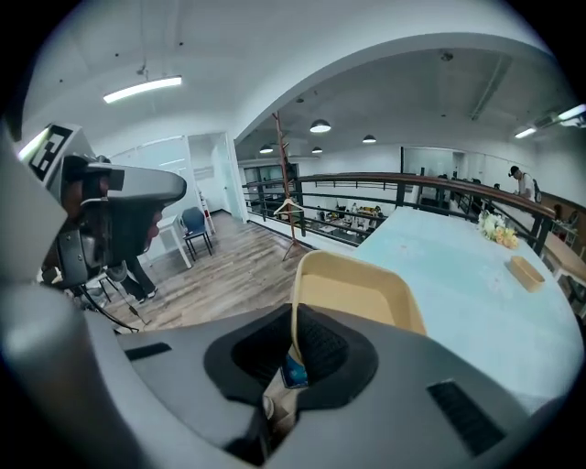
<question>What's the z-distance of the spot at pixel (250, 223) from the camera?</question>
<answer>135.5 inches</answer>
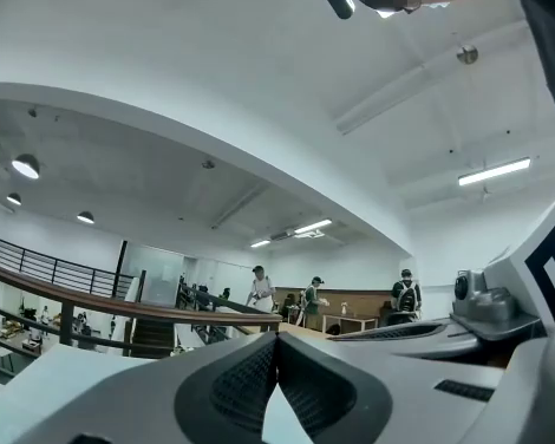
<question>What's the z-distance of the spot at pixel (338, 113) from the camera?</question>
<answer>90.4 inches</answer>
